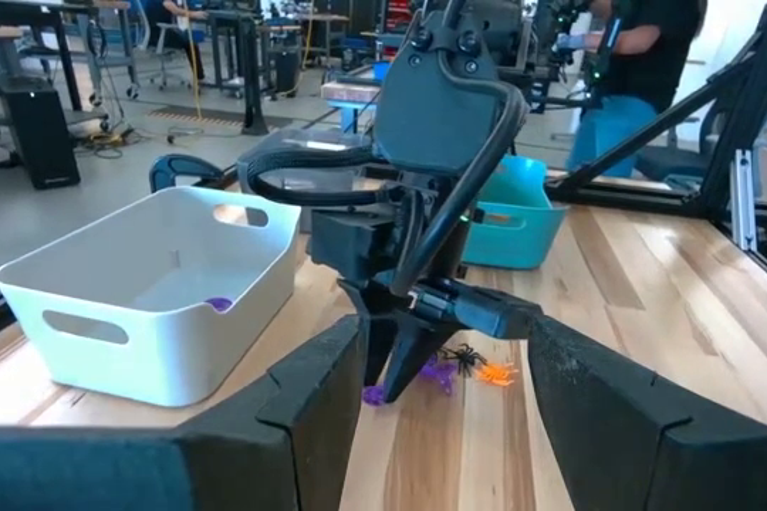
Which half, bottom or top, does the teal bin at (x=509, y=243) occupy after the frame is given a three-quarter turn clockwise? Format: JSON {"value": "top"}
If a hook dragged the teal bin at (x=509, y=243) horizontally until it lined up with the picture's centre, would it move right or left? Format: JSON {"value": "left"}
